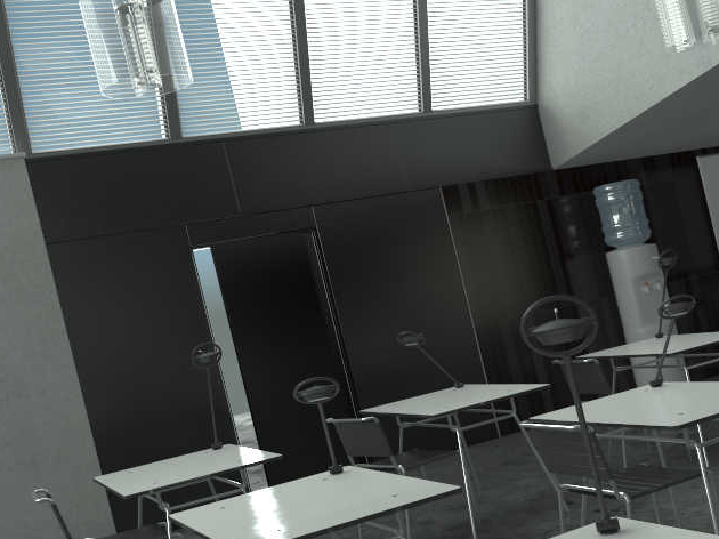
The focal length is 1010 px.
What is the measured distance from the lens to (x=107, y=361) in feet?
21.8

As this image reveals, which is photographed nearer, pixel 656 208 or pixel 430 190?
pixel 430 190

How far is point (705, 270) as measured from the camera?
874 cm

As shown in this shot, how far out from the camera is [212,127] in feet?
23.5

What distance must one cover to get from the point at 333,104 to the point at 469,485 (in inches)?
134

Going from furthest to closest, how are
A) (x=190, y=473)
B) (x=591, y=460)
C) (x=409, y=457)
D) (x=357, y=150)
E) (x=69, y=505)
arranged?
(x=357, y=150) > (x=69, y=505) > (x=409, y=457) > (x=190, y=473) > (x=591, y=460)

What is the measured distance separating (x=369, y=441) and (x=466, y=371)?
111 inches

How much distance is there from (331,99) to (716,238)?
11.4 feet

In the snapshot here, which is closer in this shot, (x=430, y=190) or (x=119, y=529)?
(x=119, y=529)

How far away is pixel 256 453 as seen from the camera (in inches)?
184

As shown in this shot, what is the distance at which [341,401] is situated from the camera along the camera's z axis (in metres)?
7.30

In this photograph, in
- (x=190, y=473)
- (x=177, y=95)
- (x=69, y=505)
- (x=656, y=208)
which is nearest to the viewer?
(x=190, y=473)

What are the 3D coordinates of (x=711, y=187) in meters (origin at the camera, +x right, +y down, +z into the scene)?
(2.96, -0.69, 8.39)

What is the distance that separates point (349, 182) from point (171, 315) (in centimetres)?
164

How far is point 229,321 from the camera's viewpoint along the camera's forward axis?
6.76m

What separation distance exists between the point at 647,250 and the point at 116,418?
13.8 feet

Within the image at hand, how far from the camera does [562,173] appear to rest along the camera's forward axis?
826cm

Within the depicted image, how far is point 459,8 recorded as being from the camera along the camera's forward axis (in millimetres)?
7813

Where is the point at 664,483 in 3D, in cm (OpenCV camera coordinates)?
(109, 76, 353)

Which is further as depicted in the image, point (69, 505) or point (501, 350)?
point (501, 350)

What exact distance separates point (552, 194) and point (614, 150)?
61cm

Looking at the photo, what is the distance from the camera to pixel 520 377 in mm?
7854

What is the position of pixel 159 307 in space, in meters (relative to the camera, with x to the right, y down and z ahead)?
(-1.33, 0.26, 6.82)
